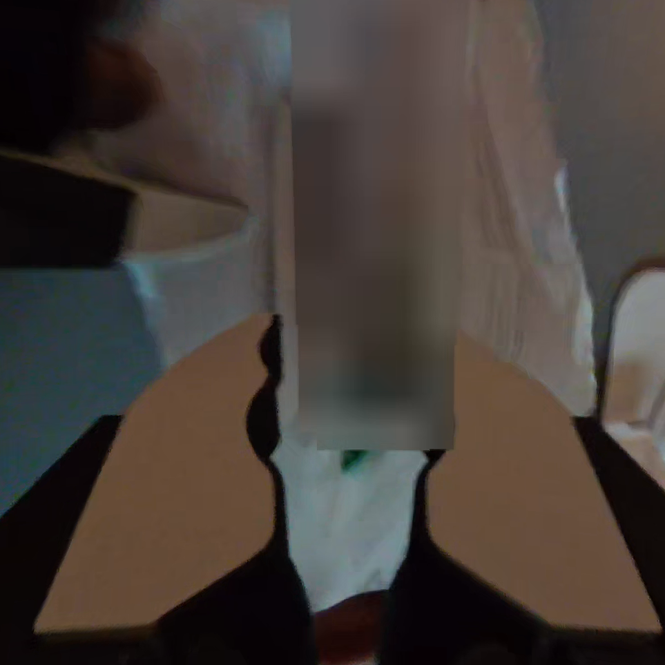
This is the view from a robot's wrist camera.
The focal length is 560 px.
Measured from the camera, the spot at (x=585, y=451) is 84 mm away.
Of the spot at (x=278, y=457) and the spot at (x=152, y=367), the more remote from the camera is the spot at (x=152, y=367).
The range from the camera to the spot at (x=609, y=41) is 318 mm.
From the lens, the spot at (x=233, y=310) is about 168 mm away.
